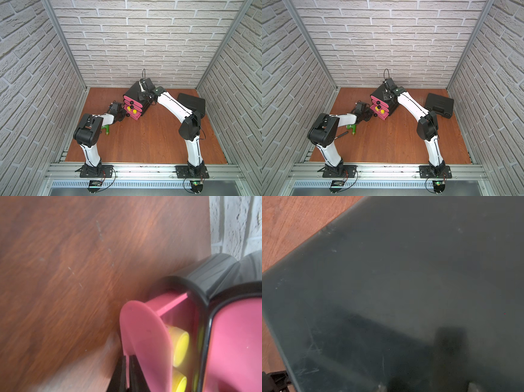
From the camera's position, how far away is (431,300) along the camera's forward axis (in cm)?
11.8

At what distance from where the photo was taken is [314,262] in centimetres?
14.9

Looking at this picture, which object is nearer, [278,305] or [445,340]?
[445,340]

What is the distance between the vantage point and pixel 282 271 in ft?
0.506

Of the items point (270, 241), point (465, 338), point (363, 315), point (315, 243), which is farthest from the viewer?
point (270, 241)

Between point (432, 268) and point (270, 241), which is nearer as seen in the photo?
point (432, 268)

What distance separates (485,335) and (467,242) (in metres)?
0.056

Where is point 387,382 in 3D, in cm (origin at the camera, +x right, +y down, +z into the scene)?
(-0.2, 4.2, 10.9)

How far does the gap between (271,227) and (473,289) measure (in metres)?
0.412

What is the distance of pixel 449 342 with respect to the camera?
0.107m

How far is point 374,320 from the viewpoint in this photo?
4.86 inches

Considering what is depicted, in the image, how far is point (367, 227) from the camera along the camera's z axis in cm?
14.6

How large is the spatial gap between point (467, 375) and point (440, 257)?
0.216ft

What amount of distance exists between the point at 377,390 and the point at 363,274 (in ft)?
0.220

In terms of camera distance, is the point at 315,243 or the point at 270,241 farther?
the point at 270,241

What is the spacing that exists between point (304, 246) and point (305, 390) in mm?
89

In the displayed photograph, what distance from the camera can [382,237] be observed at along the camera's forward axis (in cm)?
14.0

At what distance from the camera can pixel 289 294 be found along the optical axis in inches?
5.73

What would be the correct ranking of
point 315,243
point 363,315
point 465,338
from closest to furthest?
point 465,338 → point 363,315 → point 315,243

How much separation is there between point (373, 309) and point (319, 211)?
12.81 inches

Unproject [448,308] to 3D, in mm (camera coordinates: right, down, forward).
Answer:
(33, 8, 114)

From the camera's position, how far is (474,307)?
0.363 feet

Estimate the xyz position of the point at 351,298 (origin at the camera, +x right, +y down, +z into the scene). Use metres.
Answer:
(-0.024, 0.002, 0.133)
